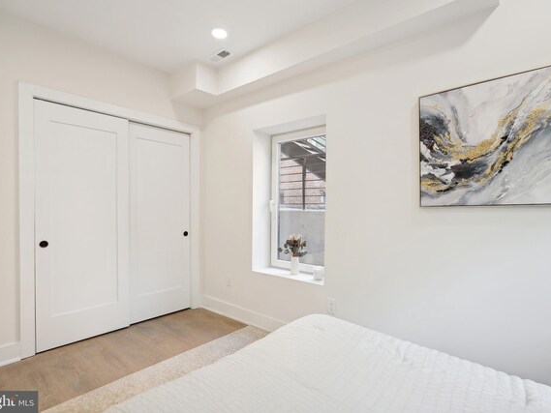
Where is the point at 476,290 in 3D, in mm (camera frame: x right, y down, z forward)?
(1199, 501, 1755)

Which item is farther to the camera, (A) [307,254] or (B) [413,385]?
(A) [307,254]

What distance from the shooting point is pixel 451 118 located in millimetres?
1831

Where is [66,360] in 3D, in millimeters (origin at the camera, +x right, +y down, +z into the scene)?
(-1610, 1187, 2333)

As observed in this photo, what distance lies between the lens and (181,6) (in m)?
2.19

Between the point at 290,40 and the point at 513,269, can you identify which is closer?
the point at 513,269

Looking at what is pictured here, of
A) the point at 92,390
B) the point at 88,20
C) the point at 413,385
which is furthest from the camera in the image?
the point at 88,20

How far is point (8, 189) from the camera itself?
7.60 feet

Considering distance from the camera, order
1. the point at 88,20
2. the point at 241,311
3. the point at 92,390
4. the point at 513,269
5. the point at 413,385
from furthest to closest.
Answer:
1. the point at 241,311
2. the point at 88,20
3. the point at 92,390
4. the point at 513,269
5. the point at 413,385

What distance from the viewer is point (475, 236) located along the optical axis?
1.76 m

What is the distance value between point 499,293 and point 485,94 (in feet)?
3.79

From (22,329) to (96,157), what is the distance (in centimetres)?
151

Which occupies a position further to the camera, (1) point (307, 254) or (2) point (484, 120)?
(1) point (307, 254)

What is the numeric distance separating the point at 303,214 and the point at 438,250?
4.50 ft

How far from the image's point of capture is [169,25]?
2409mm

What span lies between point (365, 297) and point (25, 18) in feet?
11.1

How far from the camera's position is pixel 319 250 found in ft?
9.41

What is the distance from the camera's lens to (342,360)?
1.28 meters

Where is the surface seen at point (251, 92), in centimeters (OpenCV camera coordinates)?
(-25, -117, 307)

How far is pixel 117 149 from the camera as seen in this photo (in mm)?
2907

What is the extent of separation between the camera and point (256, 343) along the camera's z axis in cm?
143

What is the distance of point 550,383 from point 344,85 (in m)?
2.25

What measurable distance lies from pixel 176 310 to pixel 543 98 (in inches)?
142
